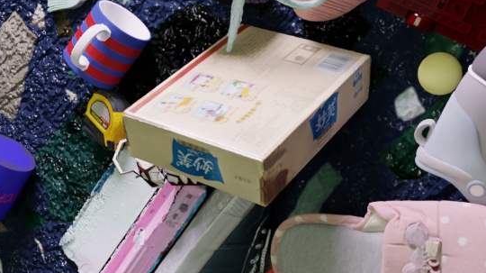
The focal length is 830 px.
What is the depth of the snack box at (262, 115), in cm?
79.4
